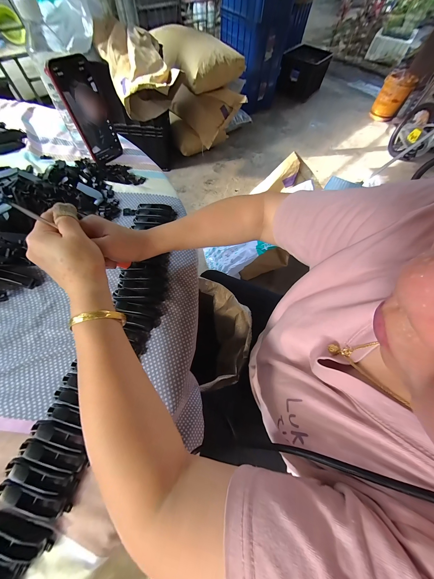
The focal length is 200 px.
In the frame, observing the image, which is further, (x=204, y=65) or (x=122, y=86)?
(x=204, y=65)

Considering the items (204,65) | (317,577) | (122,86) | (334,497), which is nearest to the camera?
(317,577)

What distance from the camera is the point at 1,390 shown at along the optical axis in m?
0.252

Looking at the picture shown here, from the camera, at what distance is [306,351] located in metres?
0.250

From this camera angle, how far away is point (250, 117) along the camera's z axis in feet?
7.208

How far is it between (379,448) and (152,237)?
30.7 centimetres

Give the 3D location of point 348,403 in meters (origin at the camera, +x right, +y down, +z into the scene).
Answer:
(0.114, 0.099, 0.171)

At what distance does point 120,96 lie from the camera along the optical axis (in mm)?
1157

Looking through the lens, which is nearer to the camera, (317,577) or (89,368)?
(317,577)

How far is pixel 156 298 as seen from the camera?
316mm

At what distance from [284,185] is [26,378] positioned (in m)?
1.190

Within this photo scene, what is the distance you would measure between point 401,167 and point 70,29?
111.74 inches

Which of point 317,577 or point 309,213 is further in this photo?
point 309,213

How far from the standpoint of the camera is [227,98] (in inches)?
65.64

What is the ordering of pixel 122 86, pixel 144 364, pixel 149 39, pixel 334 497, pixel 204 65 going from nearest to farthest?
pixel 334 497, pixel 144 364, pixel 122 86, pixel 149 39, pixel 204 65

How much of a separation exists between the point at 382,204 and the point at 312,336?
15.4 cm

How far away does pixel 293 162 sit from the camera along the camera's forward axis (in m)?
0.955

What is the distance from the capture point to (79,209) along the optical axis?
0.369 meters

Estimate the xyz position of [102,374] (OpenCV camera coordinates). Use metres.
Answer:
(-0.103, 0.077, 0.177)

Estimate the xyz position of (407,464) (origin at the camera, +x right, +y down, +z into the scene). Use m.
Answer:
(0.121, 0.111, 0.124)

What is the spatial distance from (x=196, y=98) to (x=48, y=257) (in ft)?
6.974

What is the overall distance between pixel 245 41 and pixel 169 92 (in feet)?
4.134

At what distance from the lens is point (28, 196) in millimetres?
346
